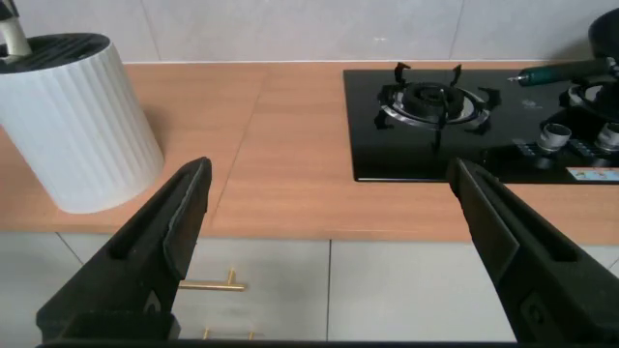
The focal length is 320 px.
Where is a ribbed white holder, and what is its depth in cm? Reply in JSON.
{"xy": [72, 115], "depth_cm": 36.1}
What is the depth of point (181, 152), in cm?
51.6
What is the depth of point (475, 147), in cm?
51.2
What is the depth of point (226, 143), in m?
0.530
